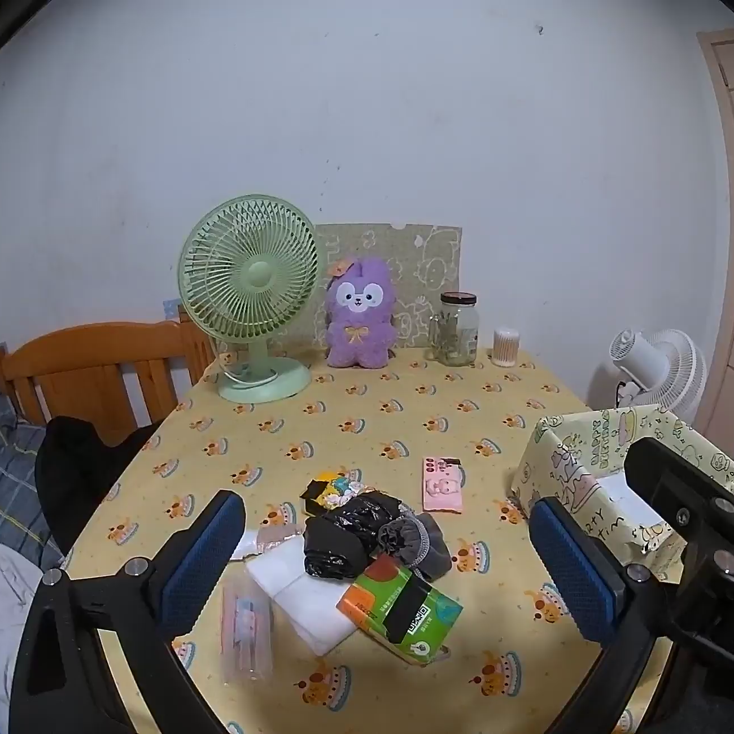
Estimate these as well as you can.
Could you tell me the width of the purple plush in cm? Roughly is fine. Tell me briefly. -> For the purple plush, the width is 12 centimeters.
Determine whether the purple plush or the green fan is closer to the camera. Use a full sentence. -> Between the purple plush and the green fan, the one closer to the camera is the green fan.
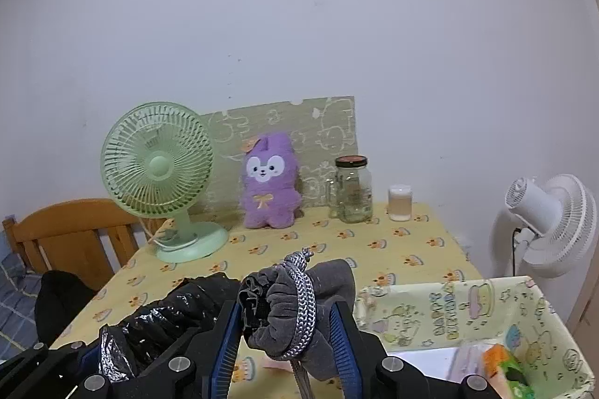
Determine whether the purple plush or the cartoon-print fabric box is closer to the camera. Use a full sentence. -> Between the purple plush and the cartoon-print fabric box, the one closer to the camera is the cartoon-print fabric box.
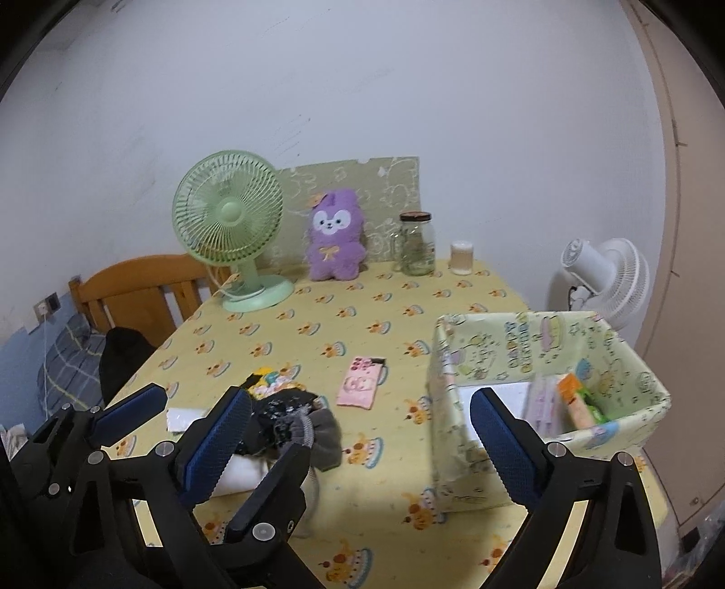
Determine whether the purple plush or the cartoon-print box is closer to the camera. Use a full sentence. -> Between the purple plush and the cartoon-print box, the one closer to the camera is the cartoon-print box.
